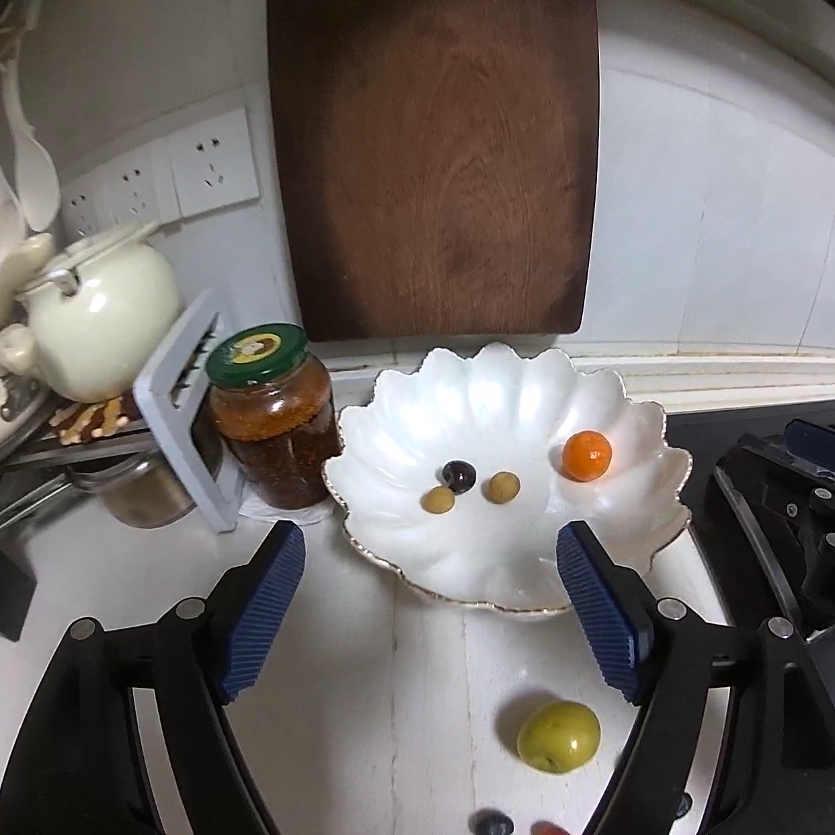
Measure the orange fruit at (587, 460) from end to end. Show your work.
Actual size ≈ 4.5 cm
Opposite edges: (587, 430), (587, 482)
Apparent size = 482 − 430 = 52 px
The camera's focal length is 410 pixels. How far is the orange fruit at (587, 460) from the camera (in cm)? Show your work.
Distance from the camera = focal length × actual size ÷ apparent size = 410 × 4.5 ÷ 52 = 35.5 cm
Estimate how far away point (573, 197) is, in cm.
30.1
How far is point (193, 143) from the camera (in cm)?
26.9
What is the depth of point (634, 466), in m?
0.332
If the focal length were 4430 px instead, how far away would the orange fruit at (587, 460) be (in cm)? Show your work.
Distance from the camera = focal length × actual size ÷ apparent size = 4430 × 4.5 ÷ 52 = 383.4 cm
